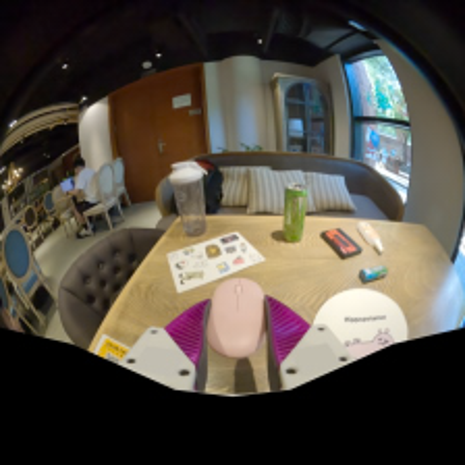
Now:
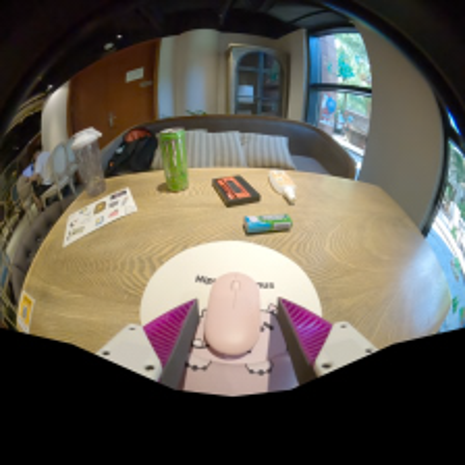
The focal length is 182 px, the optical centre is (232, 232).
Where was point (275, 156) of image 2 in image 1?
[338, 198]
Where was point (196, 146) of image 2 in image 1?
[266, 184]
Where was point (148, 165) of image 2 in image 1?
[219, 200]
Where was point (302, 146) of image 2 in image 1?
[357, 185]
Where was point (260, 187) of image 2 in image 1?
[356, 240]
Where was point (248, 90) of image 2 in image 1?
[297, 124]
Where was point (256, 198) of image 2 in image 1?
[359, 251]
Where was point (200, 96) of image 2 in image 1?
[251, 129]
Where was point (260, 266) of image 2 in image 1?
[377, 305]
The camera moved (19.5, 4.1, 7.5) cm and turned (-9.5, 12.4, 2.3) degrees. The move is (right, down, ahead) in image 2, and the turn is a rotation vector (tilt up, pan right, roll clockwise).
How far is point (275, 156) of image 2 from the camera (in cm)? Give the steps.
Match in image 1: (338, 198)
Lens distortion: too large to triangulate
Depth by eye ≈ 107.6 cm
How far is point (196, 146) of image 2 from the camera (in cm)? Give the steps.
Match in image 1: (266, 184)
Lens distortion: too large to triangulate
Depth by eye ≈ 108.0 cm
